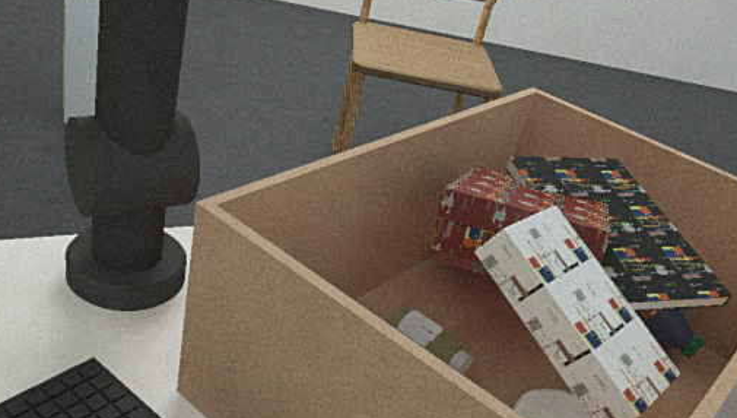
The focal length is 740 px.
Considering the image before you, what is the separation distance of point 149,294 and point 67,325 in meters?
0.091

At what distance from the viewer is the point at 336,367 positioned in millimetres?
558

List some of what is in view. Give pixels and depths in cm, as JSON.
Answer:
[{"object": "book", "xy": [637, 233], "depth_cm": 83.4}, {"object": "bottle", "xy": [431, 336], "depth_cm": 80.9}]

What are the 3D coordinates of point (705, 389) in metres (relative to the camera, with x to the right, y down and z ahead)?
(0.405, 0.219, 0.911)

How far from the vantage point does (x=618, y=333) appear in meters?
0.633

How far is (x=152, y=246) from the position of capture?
31.74 inches

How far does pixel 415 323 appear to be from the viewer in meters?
0.821

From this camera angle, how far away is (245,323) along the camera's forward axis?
0.615 metres

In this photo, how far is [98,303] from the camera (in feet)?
2.592

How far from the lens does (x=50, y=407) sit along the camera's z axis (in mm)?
644

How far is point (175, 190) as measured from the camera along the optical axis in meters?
0.770

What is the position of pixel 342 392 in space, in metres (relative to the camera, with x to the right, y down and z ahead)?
(-0.021, 0.141, 0.562)
